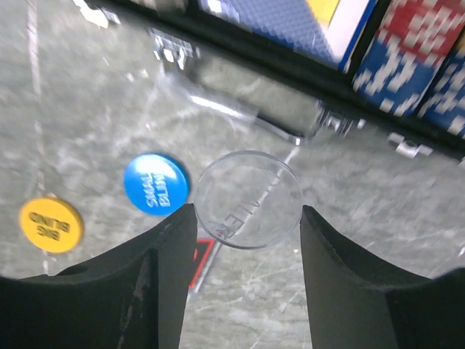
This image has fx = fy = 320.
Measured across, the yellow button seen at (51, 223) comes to 5.1 centimeters.
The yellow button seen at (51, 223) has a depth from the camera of 26.0 centimeters.
